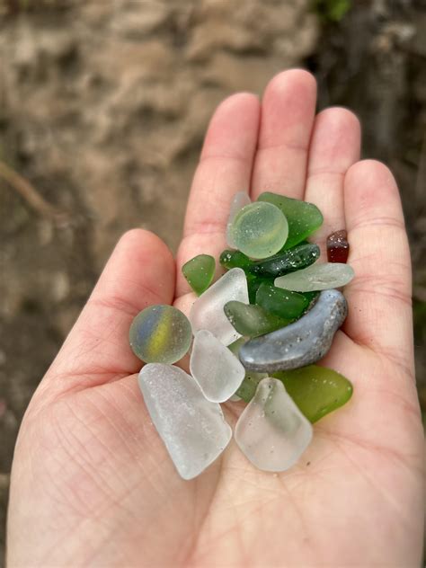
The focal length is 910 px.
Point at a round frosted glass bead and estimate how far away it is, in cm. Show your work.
Position in the image: (160, 334)
Edges: (129, 339), (190, 330)
Apparent size = √((190 - 129)² + (339 - 330)²) = 62 px
Real size ≈ 1.6 cm
Depth = focal length · real size / apparent size = 910 · 1.6 / 62 = 23.5 cm
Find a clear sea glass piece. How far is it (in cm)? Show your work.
Position in the image: (183, 418)
Edges: (152, 363), (209, 464)
Apparent size = √((209 - 152)² + (464 - 363)²) = 116 px
Real size ≈ 2.9 cm
Depth = focal length · real size / apparent size = 910 · 2.9 / 116 = 22.8 cm
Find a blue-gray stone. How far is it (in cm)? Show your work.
Position in the image: (297, 338)
Edges: (247, 368), (347, 306)
Apparent size = √((347 - 247)² + (368 - 306)²) = 118 px
Real size ≈ 3.0 cm
Depth = focal length · real size / apparent size = 910 · 3.0 / 118 = 23.1 cm
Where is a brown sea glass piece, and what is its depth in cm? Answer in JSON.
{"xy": [338, 246], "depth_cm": 25.6}
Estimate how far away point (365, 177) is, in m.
0.263
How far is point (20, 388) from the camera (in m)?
0.327
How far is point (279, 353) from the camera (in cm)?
22.9
